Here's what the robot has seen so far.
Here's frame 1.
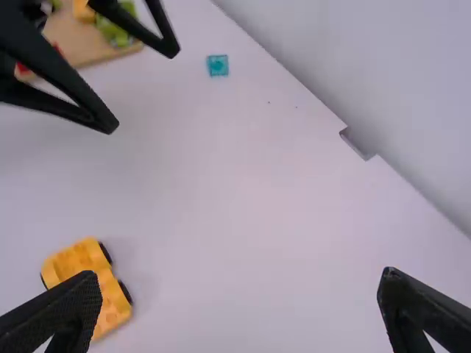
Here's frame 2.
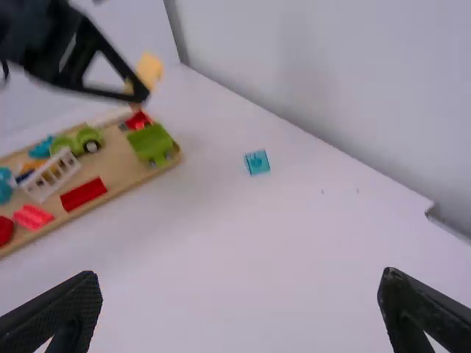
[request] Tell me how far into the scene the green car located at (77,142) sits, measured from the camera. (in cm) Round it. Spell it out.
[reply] Fifty-four centimetres.
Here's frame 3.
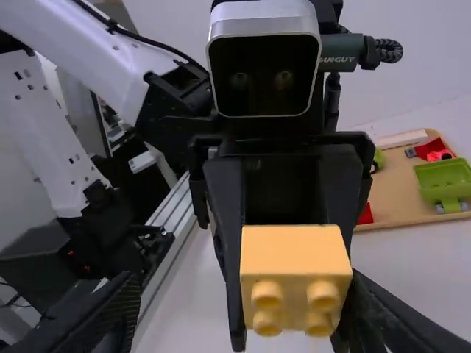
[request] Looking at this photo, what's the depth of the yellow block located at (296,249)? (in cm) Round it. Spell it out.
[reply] Nine centimetres.
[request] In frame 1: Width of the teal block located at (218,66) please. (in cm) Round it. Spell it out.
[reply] Four centimetres.
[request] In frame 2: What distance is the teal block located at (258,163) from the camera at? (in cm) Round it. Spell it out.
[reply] Forty-five centimetres.
